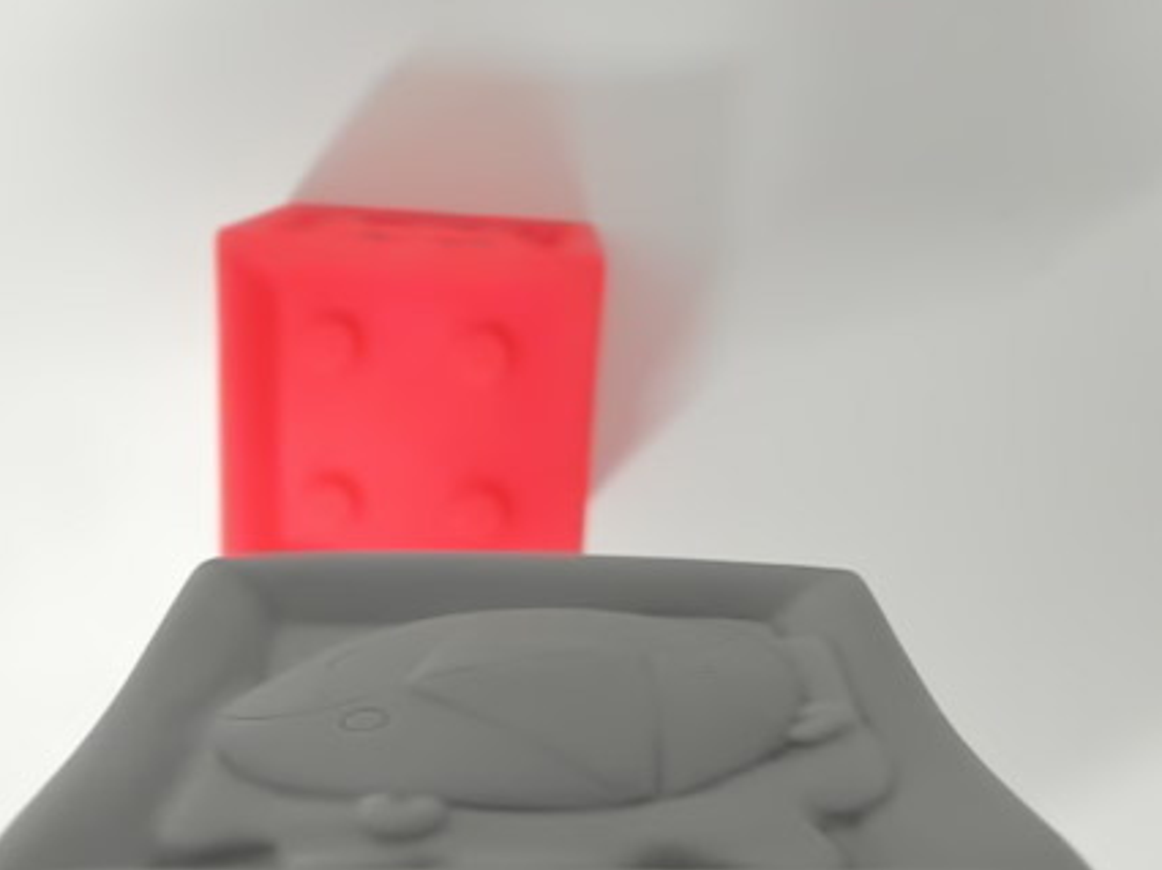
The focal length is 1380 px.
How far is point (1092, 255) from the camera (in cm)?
24.1
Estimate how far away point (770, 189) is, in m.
0.238
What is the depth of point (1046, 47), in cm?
23.1
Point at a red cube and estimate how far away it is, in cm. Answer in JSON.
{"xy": [407, 361], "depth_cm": 19.5}
